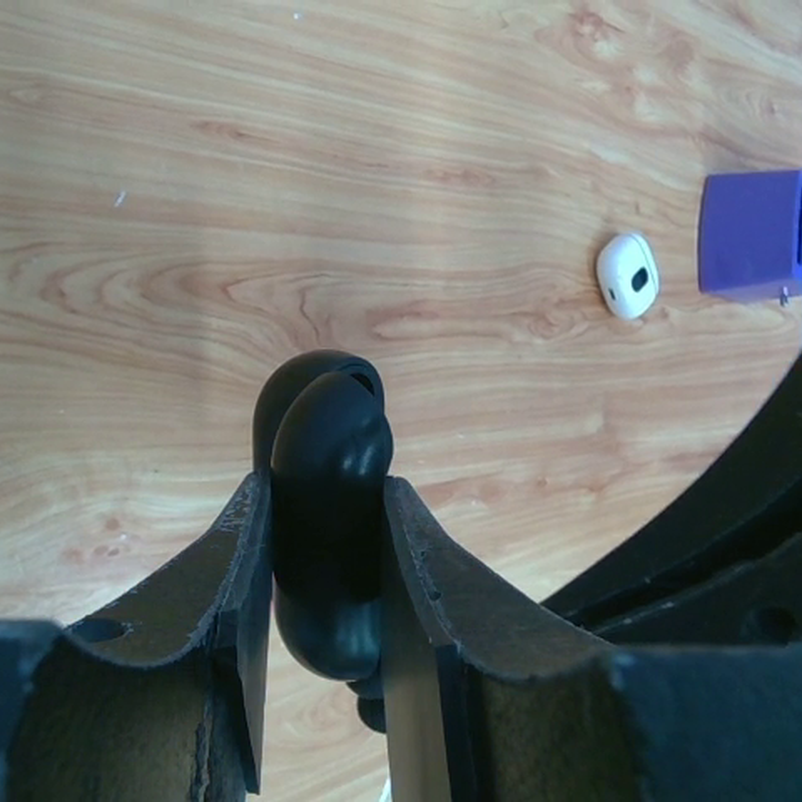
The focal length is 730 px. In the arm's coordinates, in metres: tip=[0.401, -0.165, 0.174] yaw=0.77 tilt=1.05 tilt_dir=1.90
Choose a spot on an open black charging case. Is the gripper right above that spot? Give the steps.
Open black charging case: pixel (324, 420)
Where the gripper would land: (81, 452)
Gap right in the picture ~ -0.011 m (as if seen from straight overhead; perspective puts the point's pixel right of the landing spot)
Gap up in the picture ~ 0.015 m
Picture right, in the arm's axes = (cos(yaw), sin(yaw)) = (cos(0.77), sin(0.77)) = (0.718, 0.696)
Picture up, in the arm's axes = (-sin(yaw), cos(yaw)) = (-0.696, 0.718)
Move = gap right * picture right + gap up * picture up = -0.011 * (0.718, 0.696) + 0.015 * (-0.696, 0.718) = (-0.018, 0.003) m
New position = tip + move = (0.401, -0.165) + (-0.018, 0.003) = (0.383, -0.162) m
Distance to move = sqrt((-0.018)**2 + 0.003**2) = 0.018 m
Lined up (within 0.02 m)? 0.018 < 0.02, so yes
